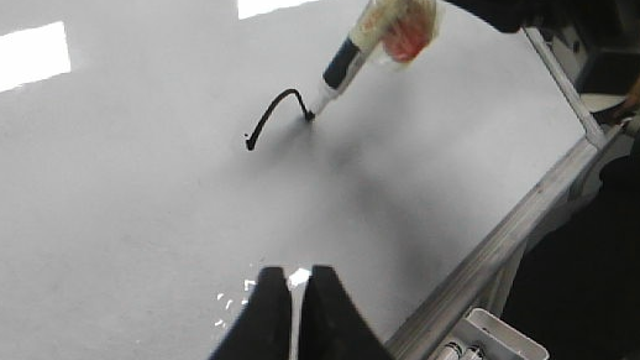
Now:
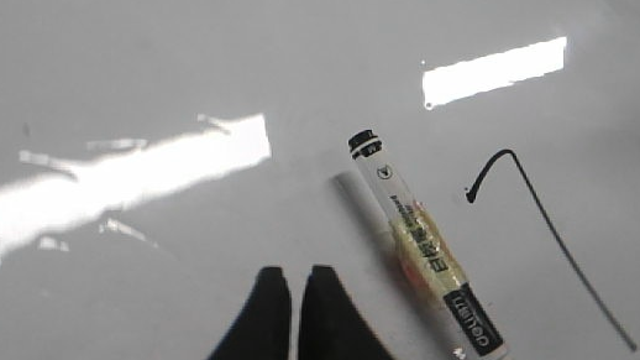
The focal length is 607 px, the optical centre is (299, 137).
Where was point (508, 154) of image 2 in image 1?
[292, 93]
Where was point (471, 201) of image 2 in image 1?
[250, 148]
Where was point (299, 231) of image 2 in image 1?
[46, 197]
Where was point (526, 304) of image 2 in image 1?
[306, 252]
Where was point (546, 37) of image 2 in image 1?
out of view
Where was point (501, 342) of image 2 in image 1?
hidden
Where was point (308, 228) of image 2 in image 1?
[58, 191]
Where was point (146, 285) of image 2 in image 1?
out of view
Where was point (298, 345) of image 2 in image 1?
on the gripper
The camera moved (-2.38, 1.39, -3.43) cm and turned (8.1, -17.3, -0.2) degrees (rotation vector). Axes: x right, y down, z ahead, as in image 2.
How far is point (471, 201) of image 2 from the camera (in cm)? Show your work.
In image 1: (250, 148)
Lens distortion: small
Corrected for the turn = (250, 148) rotated by (-8.1, 17.3, 0.2) degrees = (436, 237)
Parallax in y = 237 - 201 = 36 px
Pixels from centre = 237 - 137 = 100 px
Depth = (focal length * move down - pixels from centre * move ahead) / parallax = (607 * 1.39 - 100 * (-3.43)) / 36 = (843.73 - (-343)) / 36 = 1186.73 / 36 = 33.0 cm
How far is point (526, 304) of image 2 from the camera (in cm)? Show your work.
In image 1: (306, 252)
Lens distortion: small
Corrected for the turn = (306, 252) rotated by (-8.1, 17.3, 0.2) degrees = (500, 354)
Parallax in y = 354 - 304 = 50 px
Pixels from centre = 354 - 137 = 217 px
Depth = (focal length * move down - pixels from centre * move ahead) / parallax = (607 * 1.39 - 217 * (-3.43)) / 50 = (843.73 - (-744.31)) / 50 = 1588.04 / 50 = 31.8 cm
